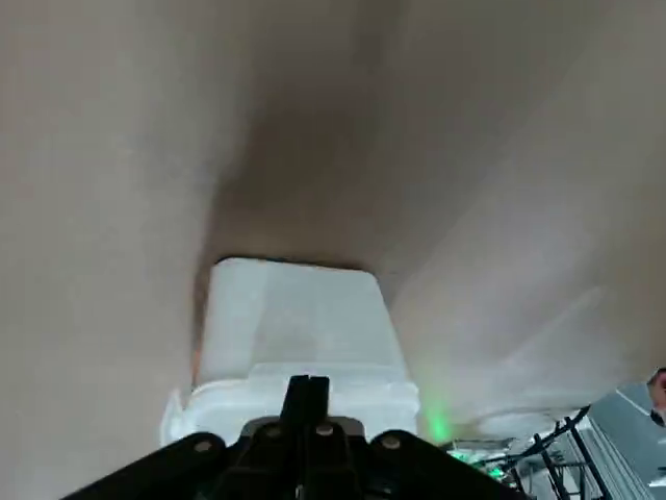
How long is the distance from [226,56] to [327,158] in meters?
0.079

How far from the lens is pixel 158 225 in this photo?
265 mm

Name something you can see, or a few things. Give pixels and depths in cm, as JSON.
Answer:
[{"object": "box", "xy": [293, 318], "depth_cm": 27.0}]

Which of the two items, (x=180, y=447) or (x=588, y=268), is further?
(x=588, y=268)

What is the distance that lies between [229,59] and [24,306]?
10.27 inches

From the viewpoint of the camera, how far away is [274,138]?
22.7 cm

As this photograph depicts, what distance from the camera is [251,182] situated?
0.248 metres

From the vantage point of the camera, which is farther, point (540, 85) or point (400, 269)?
point (400, 269)

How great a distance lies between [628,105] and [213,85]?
24.0 cm

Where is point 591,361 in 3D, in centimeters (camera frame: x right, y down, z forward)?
(35.7, 15.3, 55.4)

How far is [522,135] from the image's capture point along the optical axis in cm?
24.8

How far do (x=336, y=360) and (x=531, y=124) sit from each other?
188mm

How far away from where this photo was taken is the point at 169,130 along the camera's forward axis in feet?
0.703

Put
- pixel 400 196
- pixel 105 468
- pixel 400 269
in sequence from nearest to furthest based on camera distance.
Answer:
pixel 400 196 → pixel 400 269 → pixel 105 468

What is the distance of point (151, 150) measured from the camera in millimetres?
222

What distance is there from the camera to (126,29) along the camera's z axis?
0.175m

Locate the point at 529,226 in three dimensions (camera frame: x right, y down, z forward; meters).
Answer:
(0.152, -0.020, 0.313)

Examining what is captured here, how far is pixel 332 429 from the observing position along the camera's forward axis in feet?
0.350
